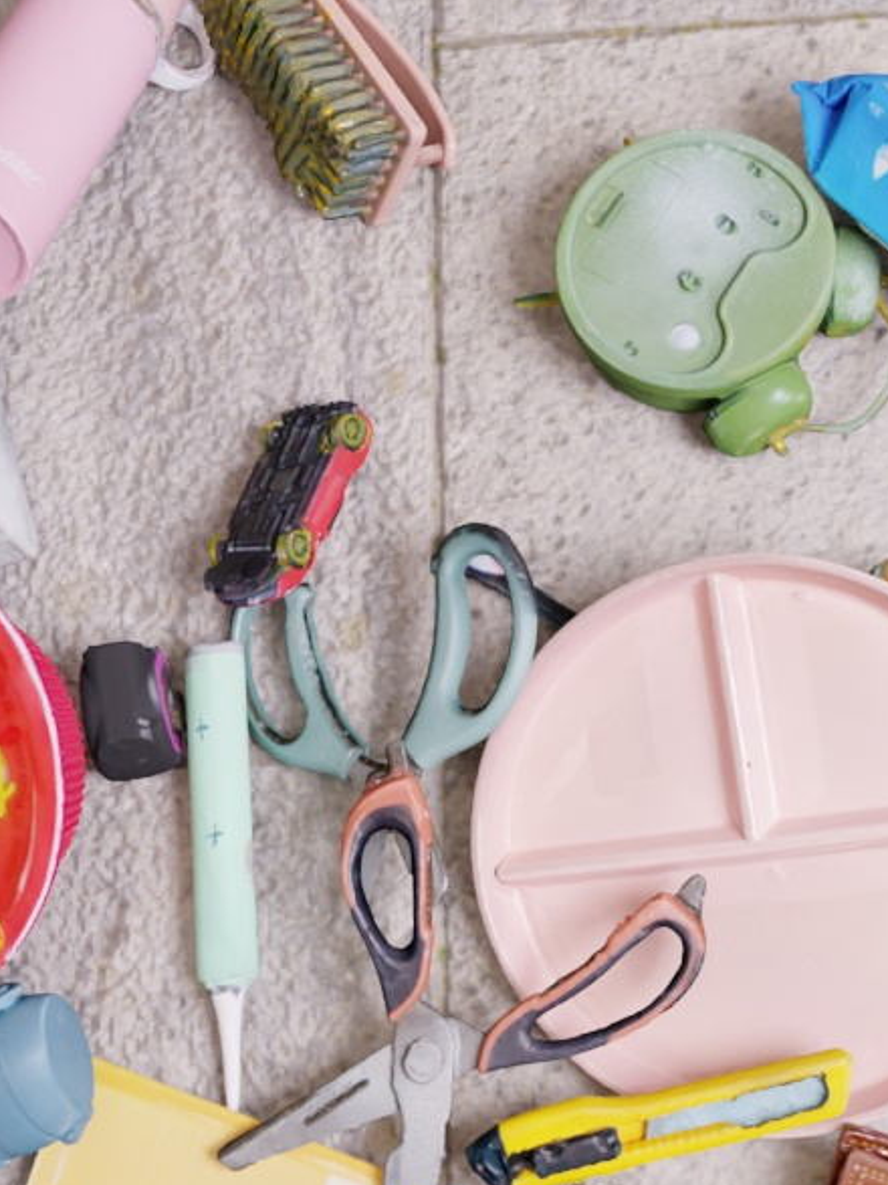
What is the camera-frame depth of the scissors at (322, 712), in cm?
76.6
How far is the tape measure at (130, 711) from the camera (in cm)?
78.7
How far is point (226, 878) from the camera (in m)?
0.767
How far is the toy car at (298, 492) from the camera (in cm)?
79.5
